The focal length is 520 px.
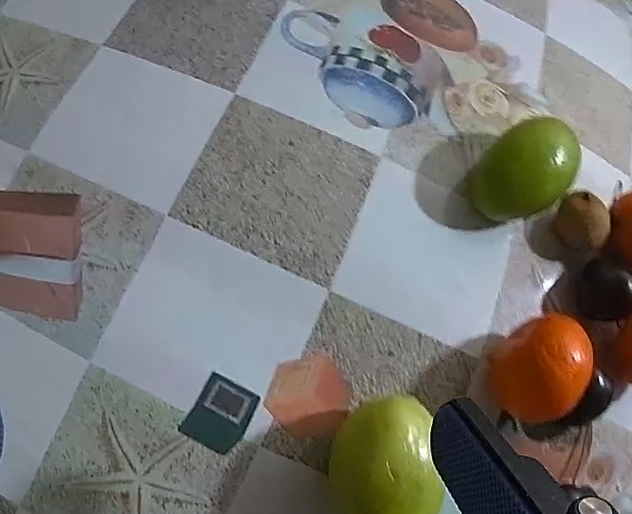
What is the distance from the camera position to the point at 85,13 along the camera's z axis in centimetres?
20.6

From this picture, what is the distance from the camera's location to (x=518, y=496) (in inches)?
3.15

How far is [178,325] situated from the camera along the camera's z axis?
0.576 feet

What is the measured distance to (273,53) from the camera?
0.22 m

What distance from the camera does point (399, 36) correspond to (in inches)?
9.12

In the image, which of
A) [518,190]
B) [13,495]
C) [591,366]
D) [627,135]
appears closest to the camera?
[13,495]

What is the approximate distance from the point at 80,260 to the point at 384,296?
0.11m

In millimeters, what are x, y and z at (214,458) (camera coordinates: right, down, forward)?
(-32, 69, 165)

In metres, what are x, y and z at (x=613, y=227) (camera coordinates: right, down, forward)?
(0.134, -0.012, 0.203)

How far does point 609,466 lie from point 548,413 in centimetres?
7.0

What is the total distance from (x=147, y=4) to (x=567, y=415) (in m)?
0.26

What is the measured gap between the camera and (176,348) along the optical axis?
0.17 metres

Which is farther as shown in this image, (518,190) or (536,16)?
(536,16)

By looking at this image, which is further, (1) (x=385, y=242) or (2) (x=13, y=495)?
(1) (x=385, y=242)

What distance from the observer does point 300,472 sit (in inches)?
6.64

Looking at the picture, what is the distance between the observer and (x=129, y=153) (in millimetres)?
190

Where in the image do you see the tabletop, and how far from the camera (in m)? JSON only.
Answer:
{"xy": [203, 192], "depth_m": 0.191}

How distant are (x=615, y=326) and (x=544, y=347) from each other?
78mm
